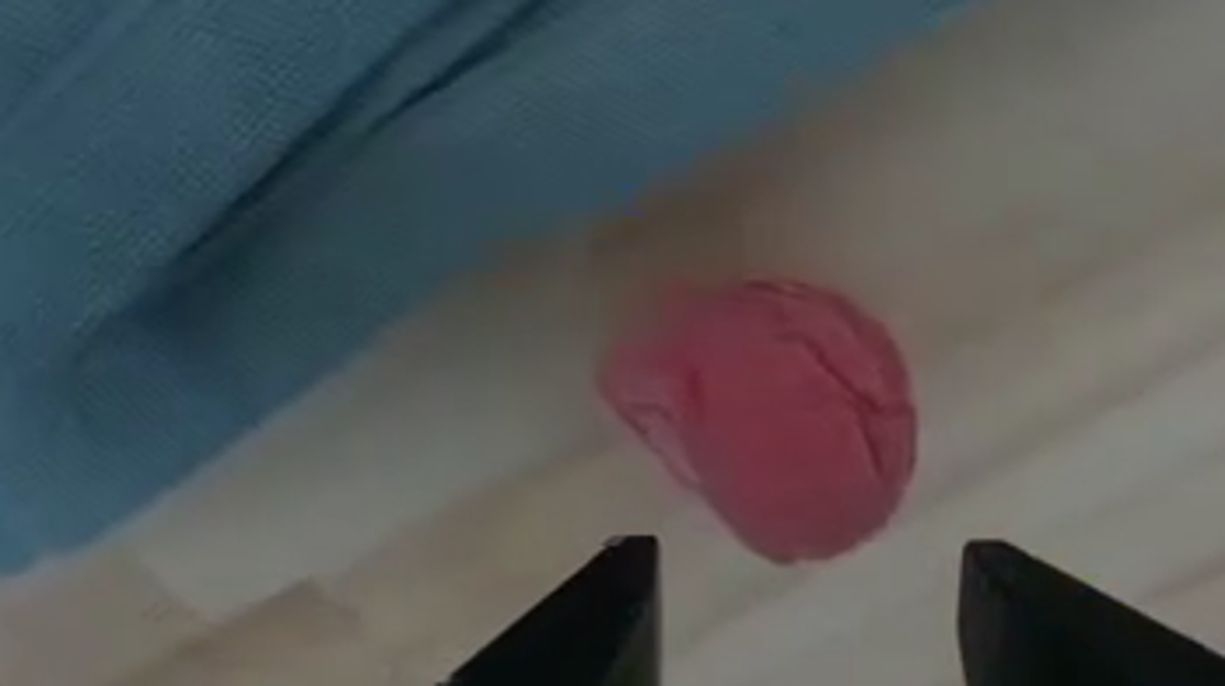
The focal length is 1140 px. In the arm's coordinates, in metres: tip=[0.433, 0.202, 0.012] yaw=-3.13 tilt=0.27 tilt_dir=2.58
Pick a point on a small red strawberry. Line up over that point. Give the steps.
Small red strawberry: pixel (764, 418)
Going straight down, the gripper lands at: (753, 480)
Gap right in the image ≈ -0.005 m
Gap up in the image ≈ 0.021 m
Image right, in the arm's axes = (cos(yaw), sin(yaw)) = (cos(-3.13), sin(-3.13)) = (-1.000, -0.012)
Image up, in the arm's axes = (-sin(yaw), cos(yaw)) = (0.012, -1.000)
Move = gap right × image right + gap up × image up = -0.005 × (-1.000, -0.012) + 0.021 × (0.012, -1.000) = (0.005, -0.021) m
Target = tip + move = (0.433, 0.202) + (0.005, -0.021) = (0.438, 0.181) m
Distance to move = √(0.005² + (-0.021)²) = 0.022 m
Lined up before moving (within 0.02 m)? 0.022 ≥ 0.02, so no
